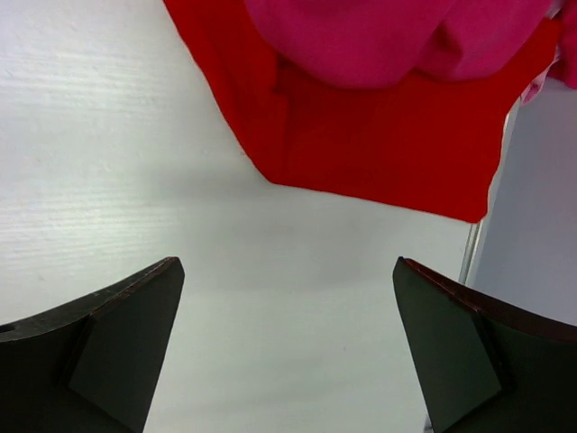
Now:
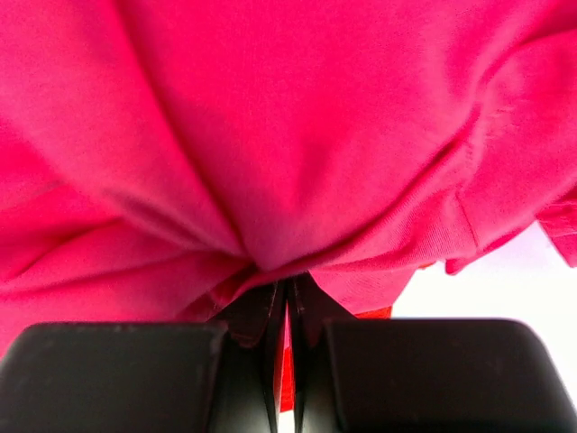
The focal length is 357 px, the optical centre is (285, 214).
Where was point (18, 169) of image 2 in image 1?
out of view
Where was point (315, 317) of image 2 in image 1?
on the gripper
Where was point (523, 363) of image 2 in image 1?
on the gripper
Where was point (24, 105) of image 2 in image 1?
out of view
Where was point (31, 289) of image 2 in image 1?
out of view
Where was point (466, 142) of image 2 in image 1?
out of view
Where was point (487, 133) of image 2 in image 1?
out of view
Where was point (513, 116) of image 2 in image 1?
out of view
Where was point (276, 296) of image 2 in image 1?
on the gripper
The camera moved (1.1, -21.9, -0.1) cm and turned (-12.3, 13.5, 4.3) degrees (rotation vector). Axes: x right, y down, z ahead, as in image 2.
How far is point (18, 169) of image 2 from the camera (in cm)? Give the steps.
In image 1: out of view, so can't triangulate
Depth by eye ~ 8.8 cm
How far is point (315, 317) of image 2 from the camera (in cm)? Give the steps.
In image 1: it moves with the camera, so can't triangulate
Depth by eye ~ 8.3 cm
